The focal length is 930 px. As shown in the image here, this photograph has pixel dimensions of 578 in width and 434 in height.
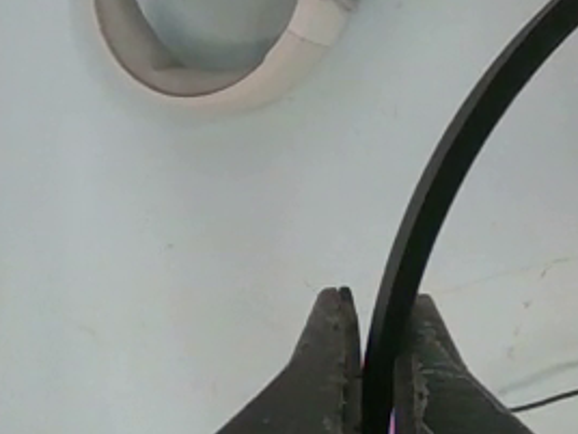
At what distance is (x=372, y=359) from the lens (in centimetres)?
11.3

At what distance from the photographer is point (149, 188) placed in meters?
0.596

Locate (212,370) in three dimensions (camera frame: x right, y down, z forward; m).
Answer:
(-0.042, 0.089, 0.549)

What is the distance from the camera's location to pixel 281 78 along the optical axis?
0.528 metres

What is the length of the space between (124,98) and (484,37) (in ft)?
0.796

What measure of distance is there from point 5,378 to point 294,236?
0.713ft

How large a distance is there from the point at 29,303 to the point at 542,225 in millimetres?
335

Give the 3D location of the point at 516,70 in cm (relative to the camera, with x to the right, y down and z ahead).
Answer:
(2.9, -1.8, 11.3)

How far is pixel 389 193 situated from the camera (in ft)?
1.709

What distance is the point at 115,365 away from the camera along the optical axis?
1.905 ft

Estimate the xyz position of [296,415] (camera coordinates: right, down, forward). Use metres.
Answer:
(0.001, 0.020, 0.094)

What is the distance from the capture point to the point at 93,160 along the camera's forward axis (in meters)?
0.621

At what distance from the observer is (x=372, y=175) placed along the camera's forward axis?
0.528 m

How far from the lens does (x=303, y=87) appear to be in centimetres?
56.1

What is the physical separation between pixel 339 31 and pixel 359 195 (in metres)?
0.094

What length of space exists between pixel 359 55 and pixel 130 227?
18.0cm

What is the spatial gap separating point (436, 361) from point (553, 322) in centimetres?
37.6

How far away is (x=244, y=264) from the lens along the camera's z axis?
55.4cm
